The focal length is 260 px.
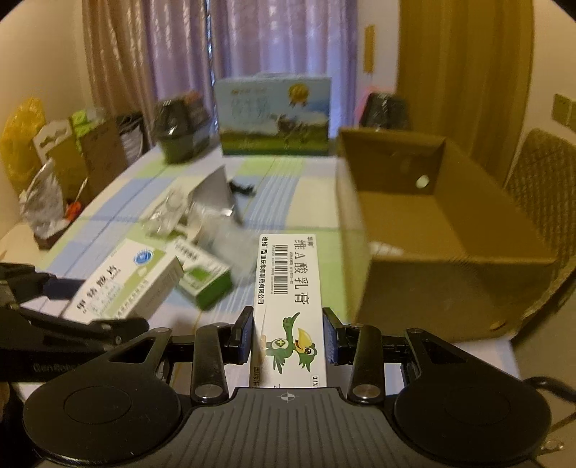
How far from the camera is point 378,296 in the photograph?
0.678 feet

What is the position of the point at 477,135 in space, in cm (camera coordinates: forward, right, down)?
(66.3, 62.4, -36.9)

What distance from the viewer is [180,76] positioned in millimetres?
1315

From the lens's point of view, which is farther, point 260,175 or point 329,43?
point 329,43

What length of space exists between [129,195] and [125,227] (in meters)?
0.139

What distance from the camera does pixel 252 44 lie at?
3.924ft

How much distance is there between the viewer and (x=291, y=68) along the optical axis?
126.6 centimetres

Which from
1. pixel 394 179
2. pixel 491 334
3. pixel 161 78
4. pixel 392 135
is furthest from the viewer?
pixel 161 78

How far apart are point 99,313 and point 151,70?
174.0 cm

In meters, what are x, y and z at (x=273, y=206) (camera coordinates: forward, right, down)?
(0.478, -0.023, -0.074)

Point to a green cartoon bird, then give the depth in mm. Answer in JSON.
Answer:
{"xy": [288, 330], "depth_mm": 126}

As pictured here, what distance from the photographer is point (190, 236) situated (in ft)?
1.280

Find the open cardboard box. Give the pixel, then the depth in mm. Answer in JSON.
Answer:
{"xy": [432, 245], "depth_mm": 384}

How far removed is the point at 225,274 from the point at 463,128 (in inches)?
32.69

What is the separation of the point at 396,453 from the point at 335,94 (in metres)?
1.590

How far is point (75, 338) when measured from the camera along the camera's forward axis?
103 mm

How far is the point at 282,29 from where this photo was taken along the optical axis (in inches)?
44.00

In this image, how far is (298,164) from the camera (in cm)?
60.4

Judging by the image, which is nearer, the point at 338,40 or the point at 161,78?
the point at 338,40

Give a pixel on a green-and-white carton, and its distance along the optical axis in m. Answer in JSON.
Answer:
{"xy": [205, 277], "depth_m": 0.310}
